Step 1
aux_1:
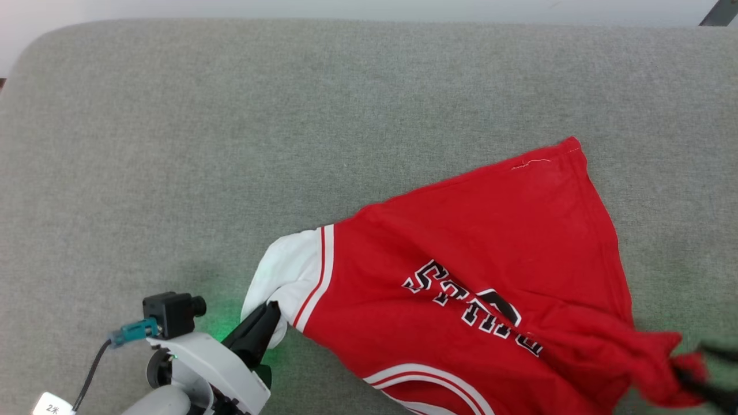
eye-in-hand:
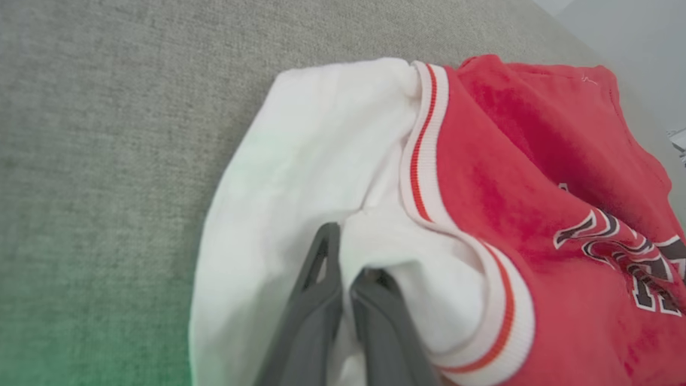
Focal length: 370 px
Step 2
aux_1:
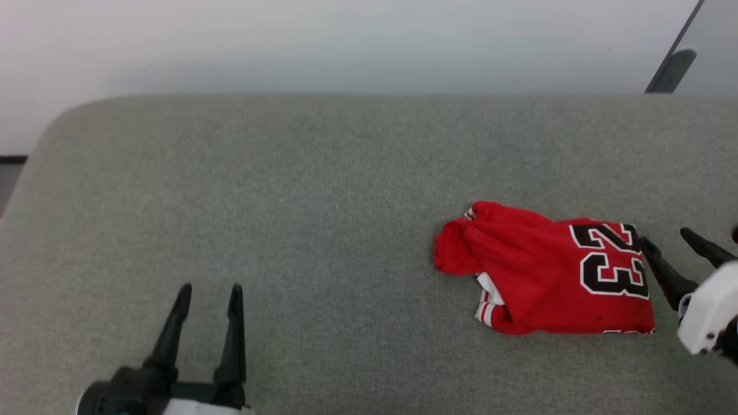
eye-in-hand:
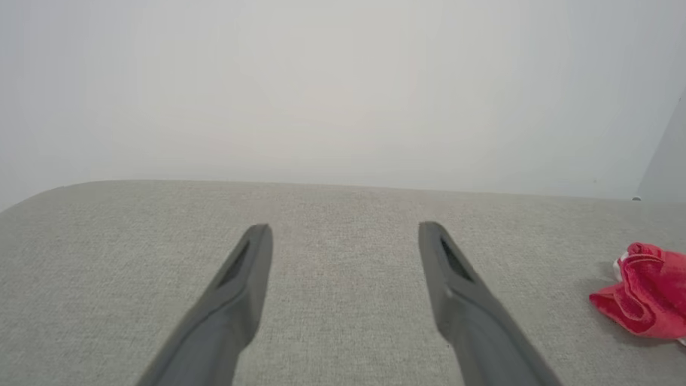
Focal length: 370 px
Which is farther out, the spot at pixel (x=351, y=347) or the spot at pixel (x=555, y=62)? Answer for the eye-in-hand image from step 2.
the spot at pixel (x=555, y=62)
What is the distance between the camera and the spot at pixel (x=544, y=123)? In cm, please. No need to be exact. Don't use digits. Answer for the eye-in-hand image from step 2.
sixty-four centimetres
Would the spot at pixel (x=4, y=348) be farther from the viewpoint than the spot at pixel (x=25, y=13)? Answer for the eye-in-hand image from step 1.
no
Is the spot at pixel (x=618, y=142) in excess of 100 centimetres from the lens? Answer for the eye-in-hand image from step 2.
no
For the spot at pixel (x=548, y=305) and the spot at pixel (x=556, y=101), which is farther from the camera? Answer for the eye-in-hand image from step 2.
the spot at pixel (x=556, y=101)
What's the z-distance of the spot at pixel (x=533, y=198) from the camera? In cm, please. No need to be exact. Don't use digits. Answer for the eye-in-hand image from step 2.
forty-seven centimetres
